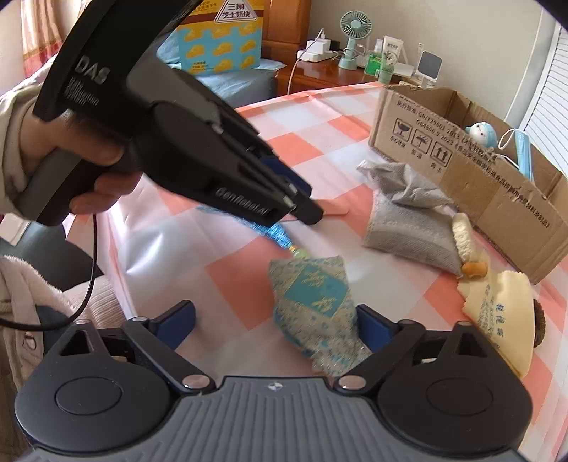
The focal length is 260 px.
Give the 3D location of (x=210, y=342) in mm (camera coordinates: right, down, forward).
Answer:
(-38, 57, 145)

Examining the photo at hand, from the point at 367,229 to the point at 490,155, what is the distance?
13.8 centimetres

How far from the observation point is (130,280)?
16.7cm

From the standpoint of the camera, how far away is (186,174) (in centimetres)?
9.1

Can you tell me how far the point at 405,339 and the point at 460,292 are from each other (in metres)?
0.143

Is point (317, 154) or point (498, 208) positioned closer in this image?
point (498, 208)

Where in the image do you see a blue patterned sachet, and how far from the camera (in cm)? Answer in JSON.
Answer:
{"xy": [316, 302], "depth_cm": 13.9}

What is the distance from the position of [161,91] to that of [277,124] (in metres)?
0.233

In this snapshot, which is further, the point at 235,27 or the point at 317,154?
the point at 235,27

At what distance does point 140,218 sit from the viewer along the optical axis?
0.658 feet

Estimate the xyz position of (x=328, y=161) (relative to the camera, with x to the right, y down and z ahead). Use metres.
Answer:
(0.056, -0.086, 0.263)

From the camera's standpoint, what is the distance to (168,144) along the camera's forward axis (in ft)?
0.269

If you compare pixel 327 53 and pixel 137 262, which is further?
pixel 327 53

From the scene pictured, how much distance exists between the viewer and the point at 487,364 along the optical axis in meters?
0.049

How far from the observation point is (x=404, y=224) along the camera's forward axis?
0.194m

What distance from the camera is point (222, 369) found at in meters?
0.136

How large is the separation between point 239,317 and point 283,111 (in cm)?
28.2

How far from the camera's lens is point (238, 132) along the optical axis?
171mm
